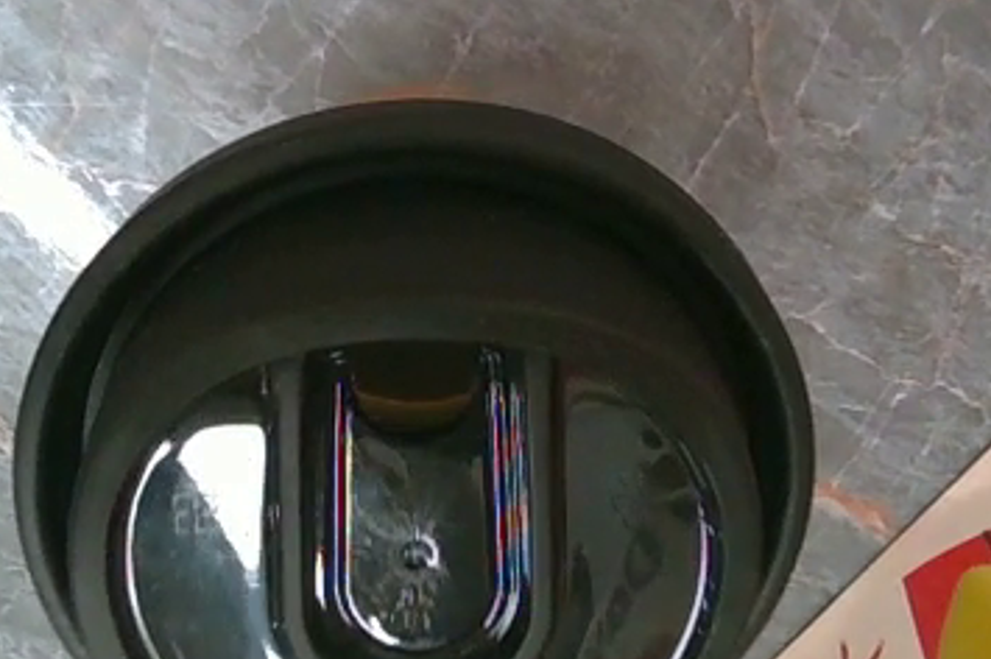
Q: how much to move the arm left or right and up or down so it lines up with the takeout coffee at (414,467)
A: left by 0.3 cm and up by 0.1 cm
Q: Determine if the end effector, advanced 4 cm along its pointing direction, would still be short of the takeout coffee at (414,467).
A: no
